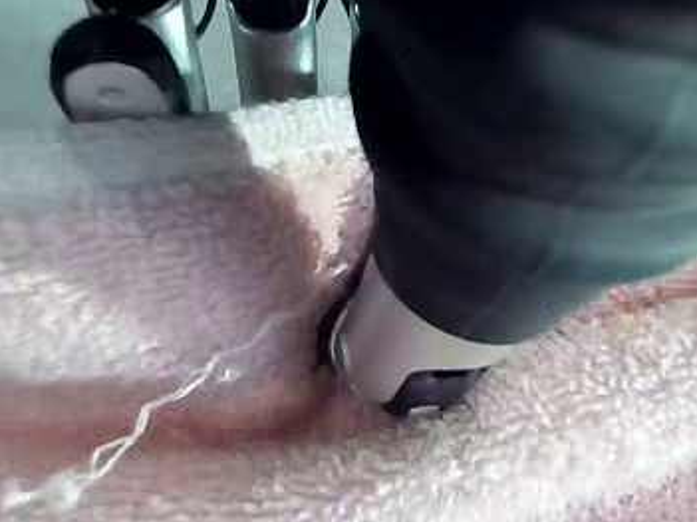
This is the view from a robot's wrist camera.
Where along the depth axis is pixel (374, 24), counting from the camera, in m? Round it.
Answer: 0.07
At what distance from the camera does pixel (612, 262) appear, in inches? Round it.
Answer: 3
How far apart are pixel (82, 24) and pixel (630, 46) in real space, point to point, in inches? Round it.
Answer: 4
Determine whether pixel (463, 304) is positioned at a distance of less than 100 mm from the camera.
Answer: yes
